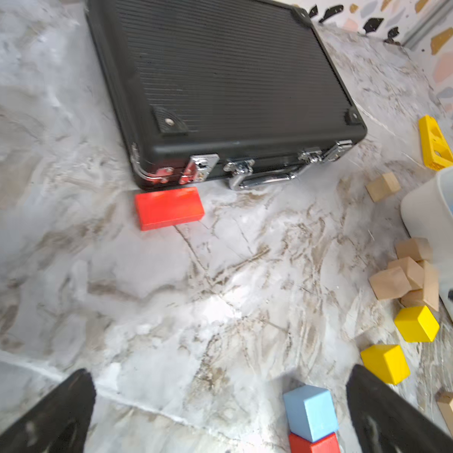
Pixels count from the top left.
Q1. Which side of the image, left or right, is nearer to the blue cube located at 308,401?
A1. right

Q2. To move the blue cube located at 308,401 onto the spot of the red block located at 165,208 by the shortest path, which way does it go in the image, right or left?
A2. left

